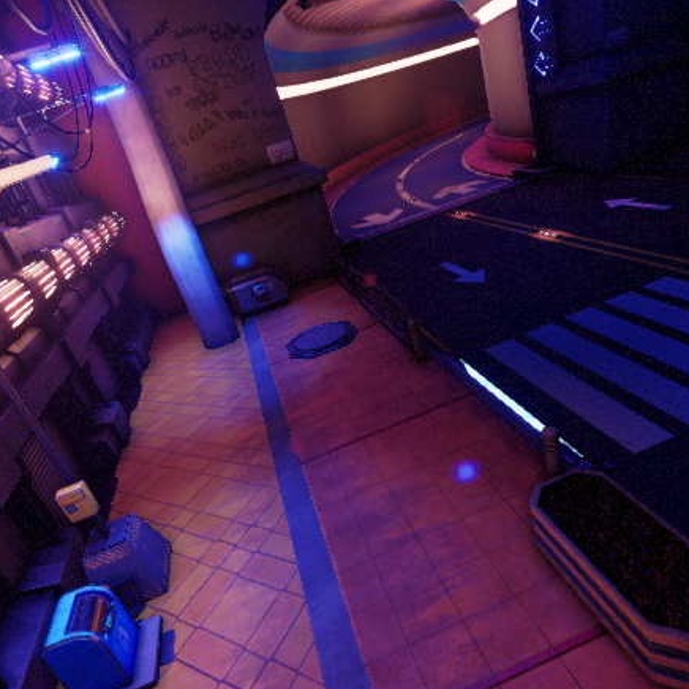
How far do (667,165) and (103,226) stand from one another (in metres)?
21.2

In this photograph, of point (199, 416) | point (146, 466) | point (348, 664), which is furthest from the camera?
point (199, 416)

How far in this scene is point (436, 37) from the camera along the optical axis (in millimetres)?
56308

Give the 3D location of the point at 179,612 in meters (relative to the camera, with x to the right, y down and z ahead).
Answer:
(-2.40, 3.89, 7.26)

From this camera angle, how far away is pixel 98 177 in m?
19.3

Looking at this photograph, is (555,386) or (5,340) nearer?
(5,340)

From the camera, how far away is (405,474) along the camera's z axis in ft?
27.9

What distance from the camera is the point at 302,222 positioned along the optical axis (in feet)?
63.7

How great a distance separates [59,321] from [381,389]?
26.2ft

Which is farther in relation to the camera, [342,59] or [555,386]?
[342,59]

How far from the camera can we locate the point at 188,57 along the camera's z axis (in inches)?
671

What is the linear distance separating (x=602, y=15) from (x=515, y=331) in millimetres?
15991

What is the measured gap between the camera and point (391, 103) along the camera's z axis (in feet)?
179

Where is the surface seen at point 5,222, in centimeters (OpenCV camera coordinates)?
(-808, -291, 1198)

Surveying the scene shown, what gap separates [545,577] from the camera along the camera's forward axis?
6143mm

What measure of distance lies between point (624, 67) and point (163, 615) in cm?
2408

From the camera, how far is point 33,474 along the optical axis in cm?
919

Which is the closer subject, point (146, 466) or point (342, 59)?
point (146, 466)

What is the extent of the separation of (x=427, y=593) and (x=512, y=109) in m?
29.7

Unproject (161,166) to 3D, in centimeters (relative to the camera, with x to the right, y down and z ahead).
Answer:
(-566, -549, 1566)

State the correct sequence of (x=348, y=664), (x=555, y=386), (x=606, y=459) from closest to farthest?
(x=348, y=664), (x=606, y=459), (x=555, y=386)

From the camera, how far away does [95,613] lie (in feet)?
20.7

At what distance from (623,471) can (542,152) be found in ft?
75.8
